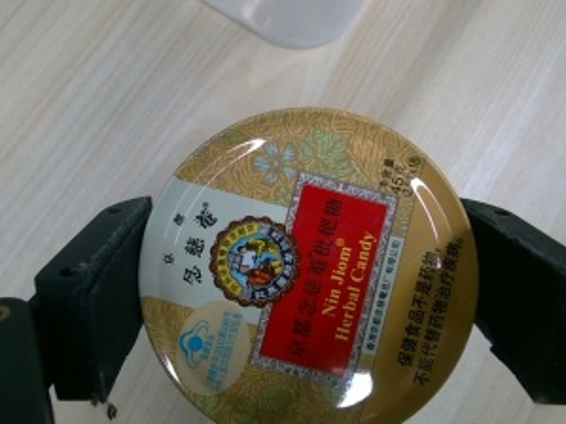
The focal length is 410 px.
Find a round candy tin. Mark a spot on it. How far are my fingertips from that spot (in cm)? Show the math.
Where the fingertips would meet: at (300, 224), depth ≈ 11.4 cm
Round candy tin: at (307, 267), depth ≈ 8.0 cm
Ahead = object depth − fingertip depth = 8.0 − 11.4 = -3.4 cm
Right of the fingertips ≈ -0.1 cm
Down from the fingertips ≈ 0.6 cm
Distance = √(ahead² + right² + down²) = √((-3.4)² + (-0.1)² + 0.6²) = 3.5 cm
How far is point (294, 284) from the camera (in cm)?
8.0
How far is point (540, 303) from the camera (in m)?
0.072
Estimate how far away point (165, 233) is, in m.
0.082
